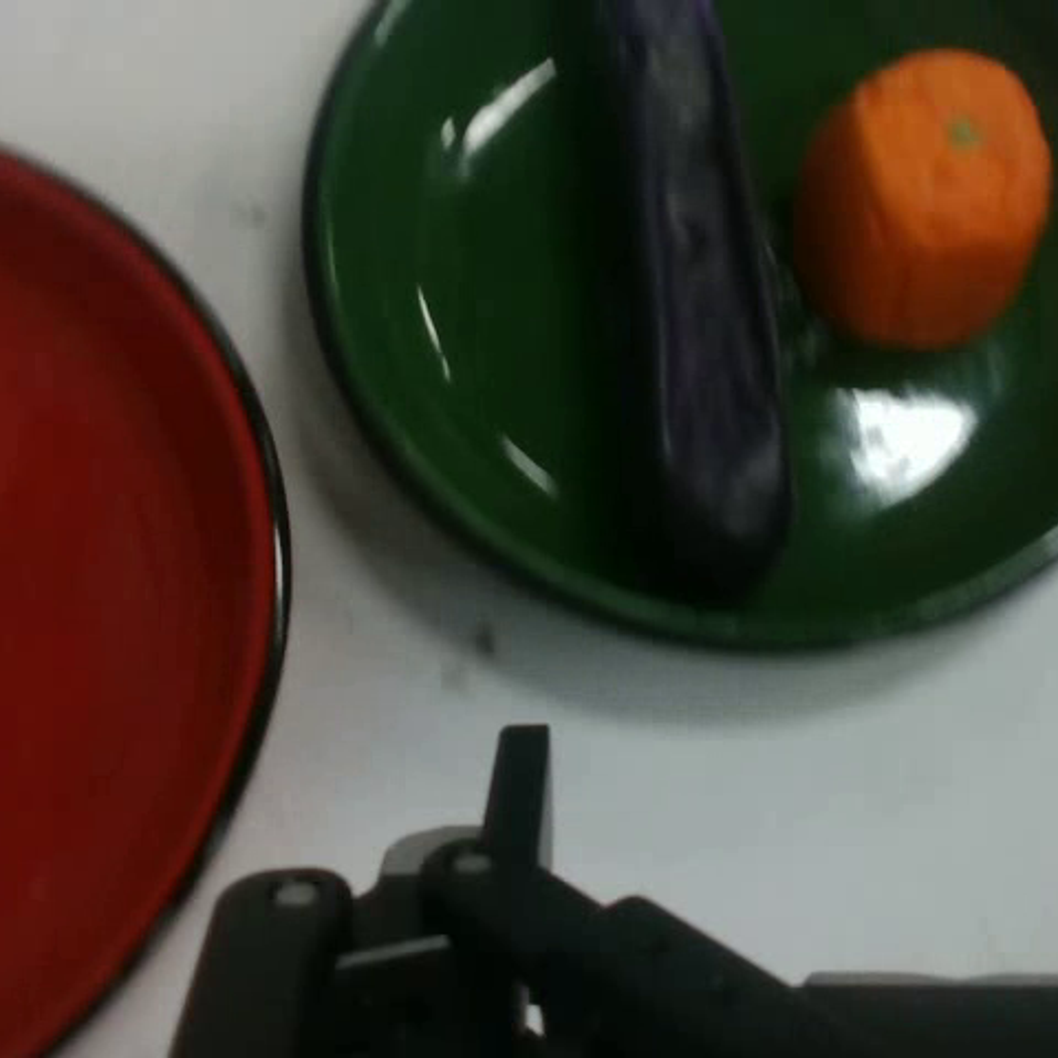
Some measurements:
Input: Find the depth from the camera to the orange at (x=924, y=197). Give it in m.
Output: Approximately 0.311 metres.
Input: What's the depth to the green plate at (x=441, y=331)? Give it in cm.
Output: Around 34.3 centimetres.
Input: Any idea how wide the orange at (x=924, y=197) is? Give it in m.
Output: Close to 0.063 metres.
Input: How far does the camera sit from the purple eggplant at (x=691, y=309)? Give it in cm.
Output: Approximately 31.3 centimetres.
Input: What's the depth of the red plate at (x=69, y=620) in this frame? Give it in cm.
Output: I'd say 32.2 centimetres.
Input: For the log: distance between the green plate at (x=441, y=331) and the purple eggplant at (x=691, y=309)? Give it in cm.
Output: It's about 6.9 centimetres.
